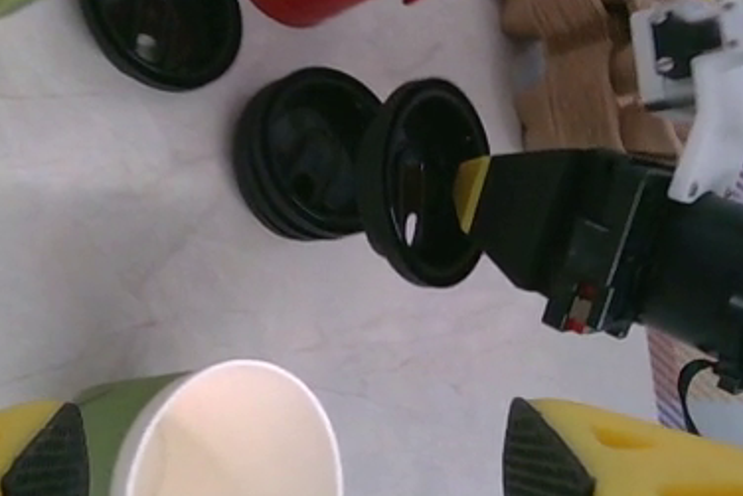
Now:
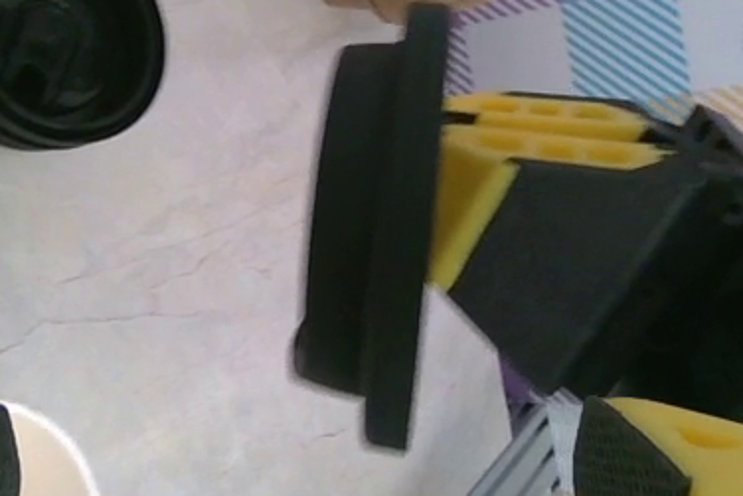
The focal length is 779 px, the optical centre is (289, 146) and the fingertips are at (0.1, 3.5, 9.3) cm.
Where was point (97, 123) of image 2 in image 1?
[348, 221]
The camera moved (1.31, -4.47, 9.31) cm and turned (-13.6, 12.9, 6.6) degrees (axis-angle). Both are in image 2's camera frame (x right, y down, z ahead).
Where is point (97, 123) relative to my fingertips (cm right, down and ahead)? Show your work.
In image 1: (348, 221)
Lens distortion: small
Corrected for the turn = (348, 221) rotated by (13.6, -12.9, -6.6) degrees = (169, 37)
Shift in y = 37 - 123 = -86 px
Pixels from centre = 37 - 146 = -109 px
Depth = (focal length · move down - pixels from centre · move ahead) / shift = (779 · (-4.47) - (-109) · 9.31) / (-86) = (-3482.13 - (-1014.79)) / (-86) = -2467.34 / (-86) = 28.7 cm
Right of the camera = (x - centre x) · depth / focal length = (97 - 289) · 28.7 / 779 = -7.1 cm
Down from the camera = (y - centre y) · depth / focal length = (123 - 146) · 28.7 / 779 = -0.8 cm
Offset = (right, down, depth) - fingertips = (-7.1, -0.8, 28.7) - (0.1, 3.5, 9.3) = (-7.2, -4.3, 19.4) cm
If I closed now, would that point be between the fingertips? no
